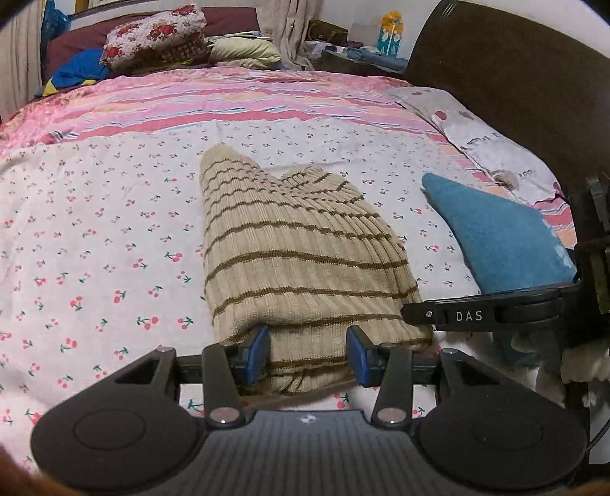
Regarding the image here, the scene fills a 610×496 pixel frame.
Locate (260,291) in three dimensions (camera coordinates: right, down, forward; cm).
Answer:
(-2.9, 1.6, 16.9)

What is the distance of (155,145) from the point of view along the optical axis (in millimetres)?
385

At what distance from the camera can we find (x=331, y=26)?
1456mm

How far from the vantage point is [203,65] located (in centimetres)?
116.9

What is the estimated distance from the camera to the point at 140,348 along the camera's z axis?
18.5cm

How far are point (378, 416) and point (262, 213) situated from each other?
171 millimetres

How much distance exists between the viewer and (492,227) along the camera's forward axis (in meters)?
0.304

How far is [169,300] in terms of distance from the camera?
0.218m

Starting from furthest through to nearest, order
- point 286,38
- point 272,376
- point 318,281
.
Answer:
point 286,38
point 318,281
point 272,376

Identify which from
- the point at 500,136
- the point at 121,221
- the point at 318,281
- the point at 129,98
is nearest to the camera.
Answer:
the point at 318,281

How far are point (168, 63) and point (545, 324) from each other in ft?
5.764

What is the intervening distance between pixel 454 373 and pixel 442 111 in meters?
0.941

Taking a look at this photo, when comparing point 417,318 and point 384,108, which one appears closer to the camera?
point 417,318

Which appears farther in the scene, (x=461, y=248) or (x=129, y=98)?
(x=129, y=98)

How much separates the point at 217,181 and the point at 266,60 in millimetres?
1426

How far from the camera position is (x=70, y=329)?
173 mm

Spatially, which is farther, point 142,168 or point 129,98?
point 129,98

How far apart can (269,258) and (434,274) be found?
19.8cm

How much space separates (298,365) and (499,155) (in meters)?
0.799

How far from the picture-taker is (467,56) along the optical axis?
2.751ft

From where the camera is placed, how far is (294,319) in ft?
0.543

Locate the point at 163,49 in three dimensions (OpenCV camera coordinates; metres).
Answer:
(-0.756, -1.128, 1.020)

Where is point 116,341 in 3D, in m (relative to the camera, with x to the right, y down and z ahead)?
(-0.151, 0.060, 0.182)
